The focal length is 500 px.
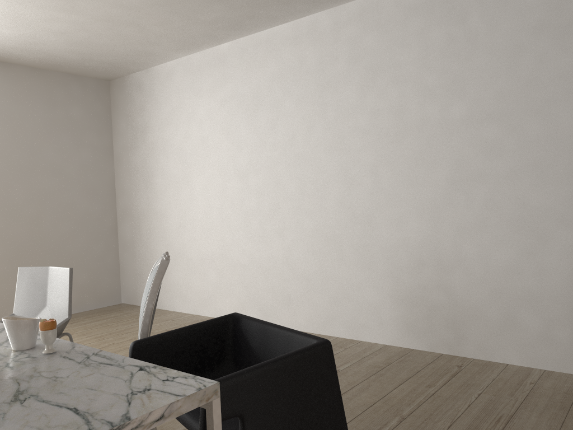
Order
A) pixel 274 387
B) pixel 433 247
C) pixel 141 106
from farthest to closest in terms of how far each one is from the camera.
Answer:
1. pixel 141 106
2. pixel 433 247
3. pixel 274 387

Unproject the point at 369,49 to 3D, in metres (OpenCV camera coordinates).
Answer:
(0.56, -1.12, 3.37)

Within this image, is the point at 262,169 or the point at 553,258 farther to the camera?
the point at 262,169

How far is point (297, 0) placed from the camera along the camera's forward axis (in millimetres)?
3384

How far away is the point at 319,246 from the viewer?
3708mm

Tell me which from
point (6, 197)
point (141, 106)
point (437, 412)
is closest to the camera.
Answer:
point (437, 412)

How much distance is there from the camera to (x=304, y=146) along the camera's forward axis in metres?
3.74

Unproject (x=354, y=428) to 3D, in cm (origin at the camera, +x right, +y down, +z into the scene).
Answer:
(30, 94, 218)

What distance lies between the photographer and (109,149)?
5.27 metres

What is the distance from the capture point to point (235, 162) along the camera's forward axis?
4.19 meters

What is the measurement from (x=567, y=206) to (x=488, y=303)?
2.34 feet

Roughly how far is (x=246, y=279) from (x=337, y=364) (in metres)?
1.36

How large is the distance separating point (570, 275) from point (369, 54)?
1.85 metres

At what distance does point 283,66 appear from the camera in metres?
3.83

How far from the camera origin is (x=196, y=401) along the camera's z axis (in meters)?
1.14

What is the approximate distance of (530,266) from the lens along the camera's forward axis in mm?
2812

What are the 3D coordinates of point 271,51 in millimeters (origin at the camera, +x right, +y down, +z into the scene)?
(-121, -1287, 3901)

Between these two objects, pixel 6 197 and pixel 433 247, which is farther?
pixel 6 197

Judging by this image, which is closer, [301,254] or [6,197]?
[301,254]

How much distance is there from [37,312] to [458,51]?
9.08 ft

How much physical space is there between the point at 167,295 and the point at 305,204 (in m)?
1.92

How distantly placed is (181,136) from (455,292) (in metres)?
2.81

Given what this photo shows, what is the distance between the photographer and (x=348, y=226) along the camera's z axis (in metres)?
3.54
